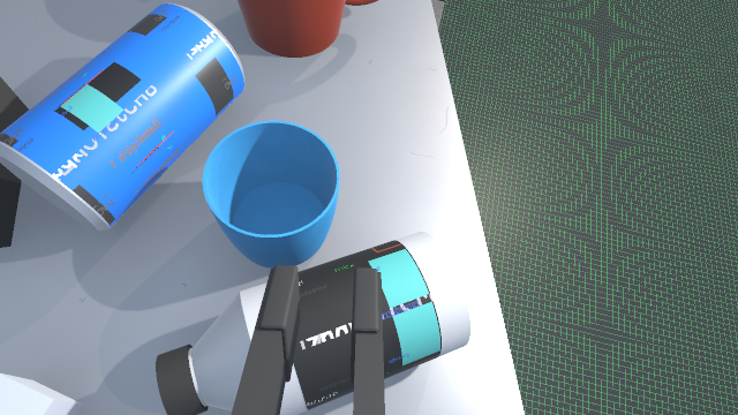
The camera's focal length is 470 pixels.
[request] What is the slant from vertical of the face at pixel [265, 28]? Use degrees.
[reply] 7 degrees
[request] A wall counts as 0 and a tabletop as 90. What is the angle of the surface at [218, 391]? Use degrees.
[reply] 40 degrees
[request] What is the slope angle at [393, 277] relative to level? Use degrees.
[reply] 11 degrees
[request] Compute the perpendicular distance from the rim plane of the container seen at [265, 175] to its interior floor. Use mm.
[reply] 54 mm
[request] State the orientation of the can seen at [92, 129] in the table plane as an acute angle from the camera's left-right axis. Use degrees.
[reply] 59 degrees
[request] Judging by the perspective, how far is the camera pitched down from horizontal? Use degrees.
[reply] 63 degrees
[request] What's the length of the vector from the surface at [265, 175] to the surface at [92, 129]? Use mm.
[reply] 92 mm
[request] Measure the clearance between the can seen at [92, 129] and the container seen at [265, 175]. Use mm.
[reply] 31 mm
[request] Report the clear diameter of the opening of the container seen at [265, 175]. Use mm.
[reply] 63 mm
